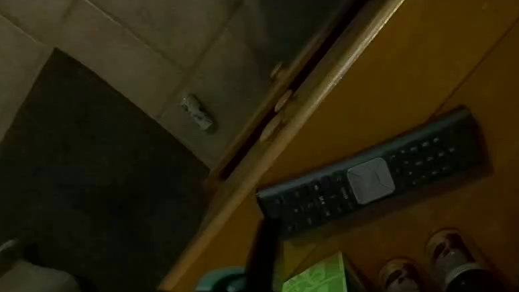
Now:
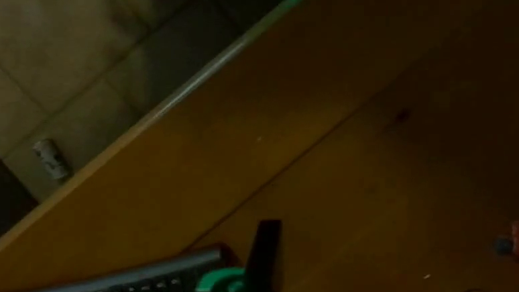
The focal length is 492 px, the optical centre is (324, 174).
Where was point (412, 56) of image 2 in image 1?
out of view
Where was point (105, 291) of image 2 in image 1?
[382, 156]
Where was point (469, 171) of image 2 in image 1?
out of view
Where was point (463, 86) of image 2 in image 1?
out of view
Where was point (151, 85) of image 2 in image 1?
[269, 25]
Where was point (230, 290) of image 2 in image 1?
on the gripper
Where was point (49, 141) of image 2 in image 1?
[192, 95]
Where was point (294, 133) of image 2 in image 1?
out of view
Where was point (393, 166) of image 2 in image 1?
out of view
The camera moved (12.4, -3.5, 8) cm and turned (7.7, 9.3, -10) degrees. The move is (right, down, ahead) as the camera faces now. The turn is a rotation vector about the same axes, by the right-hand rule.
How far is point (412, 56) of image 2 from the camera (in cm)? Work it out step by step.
Match in image 1: out of view, so can't triangulate
Depth: about 34.5 cm
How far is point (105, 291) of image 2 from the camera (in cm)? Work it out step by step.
Match in image 1: (382, 156)
Lens distortion: small
Corrected for the turn = (382, 156) rotated by (-7.7, -9.3, 10) degrees = (299, 225)
Disparity in x = 299 - 105 = 194 px
Pixels from centre = 299 - 324 = -25 px
Depth = (focal length * move right - pixels from centre * move ahead) / disparity = (492 * 12.4 - (-25) * 8) / 194 = (6100.8 - (-200)) / 194 = 6300.8 / 194 = 32.5 cm
